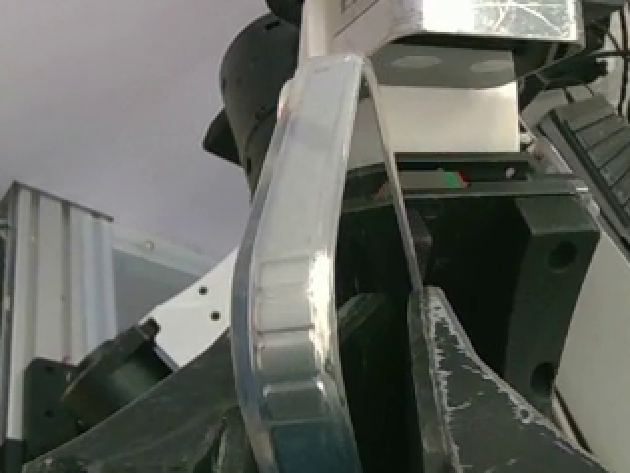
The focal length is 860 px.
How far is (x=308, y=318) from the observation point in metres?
0.09

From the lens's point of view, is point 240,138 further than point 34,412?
No

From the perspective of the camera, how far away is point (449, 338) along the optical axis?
11.5 cm

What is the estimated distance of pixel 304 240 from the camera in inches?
3.68

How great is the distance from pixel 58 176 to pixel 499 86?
0.68m

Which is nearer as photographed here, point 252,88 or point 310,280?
point 310,280

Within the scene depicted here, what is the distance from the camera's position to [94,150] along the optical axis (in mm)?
803

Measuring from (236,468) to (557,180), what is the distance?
146mm

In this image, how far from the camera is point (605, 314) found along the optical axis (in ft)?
8.87

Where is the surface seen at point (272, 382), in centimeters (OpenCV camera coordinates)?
(-0.4, 1.4, 8.9)

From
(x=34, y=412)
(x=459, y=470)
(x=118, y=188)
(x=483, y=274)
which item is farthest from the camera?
(x=118, y=188)

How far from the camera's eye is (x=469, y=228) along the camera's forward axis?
0.20 metres

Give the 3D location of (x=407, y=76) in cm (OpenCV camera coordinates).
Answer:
(2.1, -3.6, 18.8)

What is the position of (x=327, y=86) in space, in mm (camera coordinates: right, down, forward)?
(2, -21, 117)

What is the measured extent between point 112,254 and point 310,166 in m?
0.75

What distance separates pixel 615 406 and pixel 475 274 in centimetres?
261.1

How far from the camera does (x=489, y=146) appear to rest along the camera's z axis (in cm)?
20.5

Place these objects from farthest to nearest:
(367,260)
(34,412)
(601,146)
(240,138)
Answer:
(601,146) > (34,412) > (240,138) > (367,260)

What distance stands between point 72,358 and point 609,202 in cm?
47.0

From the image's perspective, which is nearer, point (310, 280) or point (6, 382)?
point (310, 280)

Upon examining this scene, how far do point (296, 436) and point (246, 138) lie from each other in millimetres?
192

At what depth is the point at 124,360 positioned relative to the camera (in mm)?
542

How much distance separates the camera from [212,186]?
86.2 centimetres
